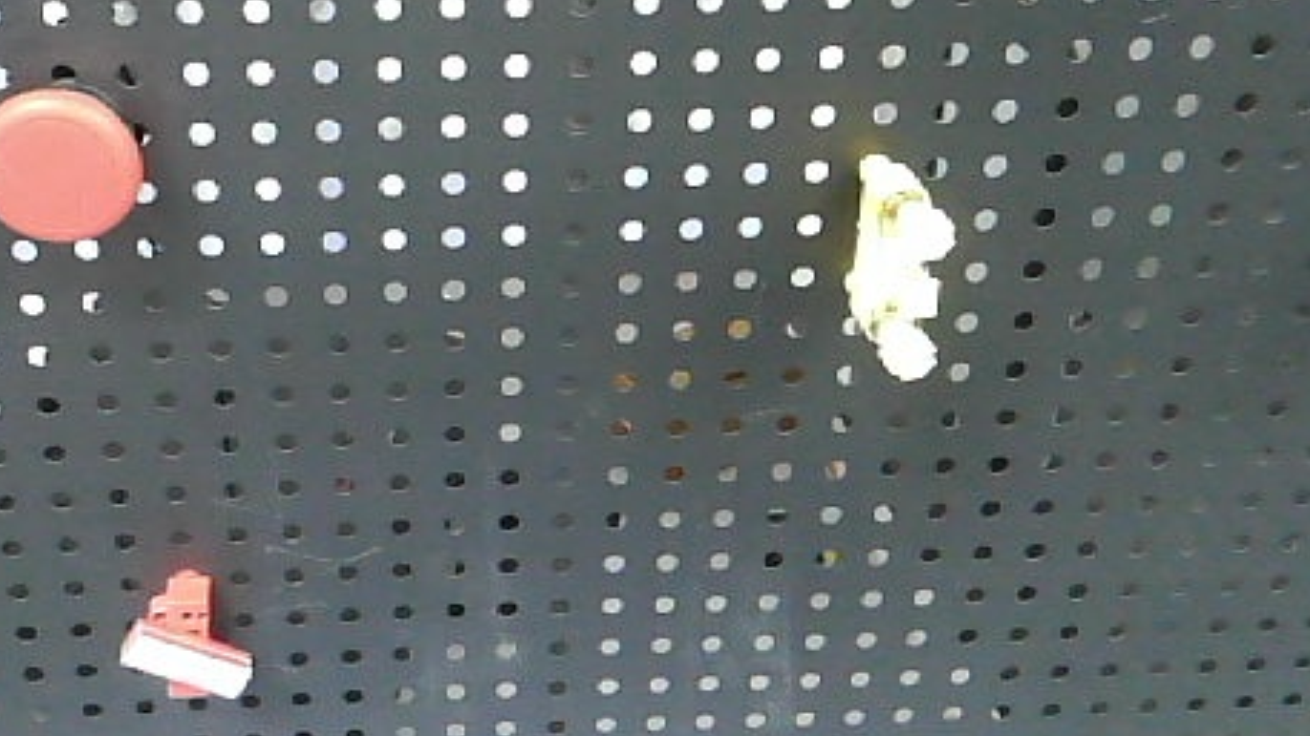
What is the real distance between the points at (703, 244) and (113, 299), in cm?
15.7
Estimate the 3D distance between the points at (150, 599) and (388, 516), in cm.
7.5
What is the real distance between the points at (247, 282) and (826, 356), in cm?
16.1
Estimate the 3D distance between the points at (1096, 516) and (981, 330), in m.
0.08
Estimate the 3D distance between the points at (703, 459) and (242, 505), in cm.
13.3
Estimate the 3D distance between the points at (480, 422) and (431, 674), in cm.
9.2
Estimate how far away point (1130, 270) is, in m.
0.39
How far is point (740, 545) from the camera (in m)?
0.42
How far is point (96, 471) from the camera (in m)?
0.39
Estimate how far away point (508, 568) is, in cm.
42.0
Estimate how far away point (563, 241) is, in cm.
37.4
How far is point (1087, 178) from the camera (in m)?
0.38
